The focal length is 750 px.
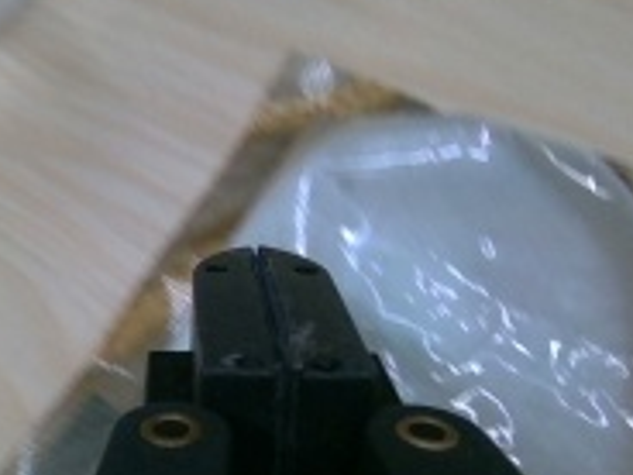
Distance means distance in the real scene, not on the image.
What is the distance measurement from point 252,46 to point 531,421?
0.110 meters

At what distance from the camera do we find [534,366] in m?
0.146

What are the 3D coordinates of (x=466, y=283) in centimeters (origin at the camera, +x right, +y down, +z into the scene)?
(2.9, 0.9, 15.8)

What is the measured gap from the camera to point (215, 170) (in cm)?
17.4

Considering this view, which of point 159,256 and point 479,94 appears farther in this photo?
point 479,94

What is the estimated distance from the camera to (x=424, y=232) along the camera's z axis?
16.4cm

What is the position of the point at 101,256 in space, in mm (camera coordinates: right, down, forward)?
(-47, 4, 159)

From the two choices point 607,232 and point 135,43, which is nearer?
point 607,232

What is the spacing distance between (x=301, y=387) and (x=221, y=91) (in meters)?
0.122

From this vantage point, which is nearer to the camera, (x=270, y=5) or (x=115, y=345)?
(x=115, y=345)

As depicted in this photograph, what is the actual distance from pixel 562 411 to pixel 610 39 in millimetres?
111

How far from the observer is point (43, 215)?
6.33 inches

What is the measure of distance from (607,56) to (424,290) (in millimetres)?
91

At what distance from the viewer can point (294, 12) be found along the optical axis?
0.652ft

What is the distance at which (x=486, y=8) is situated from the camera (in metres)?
0.209

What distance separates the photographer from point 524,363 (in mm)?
147

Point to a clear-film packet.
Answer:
(483, 287)

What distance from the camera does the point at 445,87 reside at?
0.638ft
